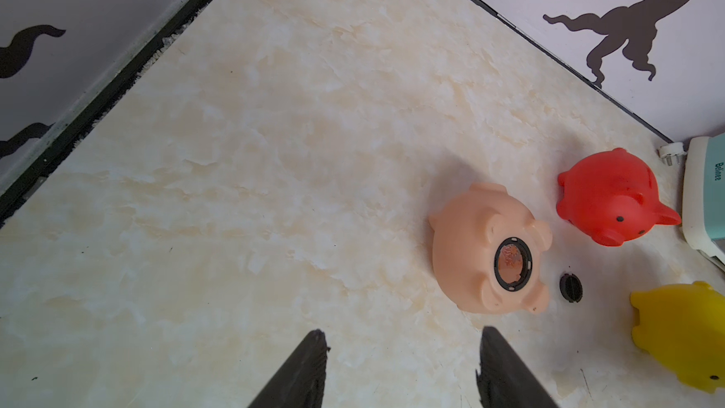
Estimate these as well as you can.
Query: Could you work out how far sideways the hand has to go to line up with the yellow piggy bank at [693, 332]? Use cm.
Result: 35.5 to the right
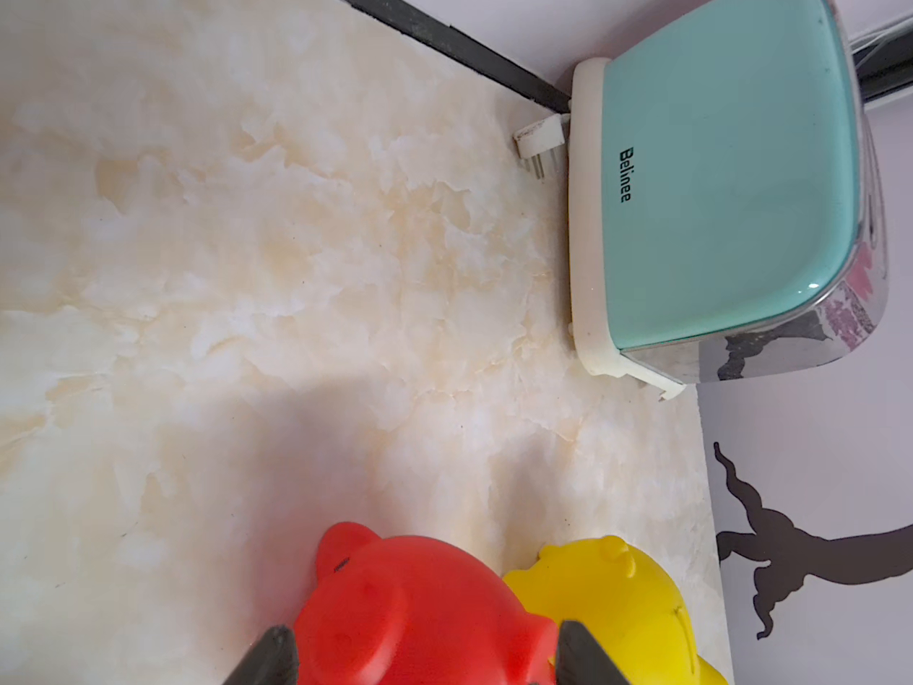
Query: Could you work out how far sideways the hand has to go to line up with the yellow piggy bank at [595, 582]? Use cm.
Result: 10.2 to the right
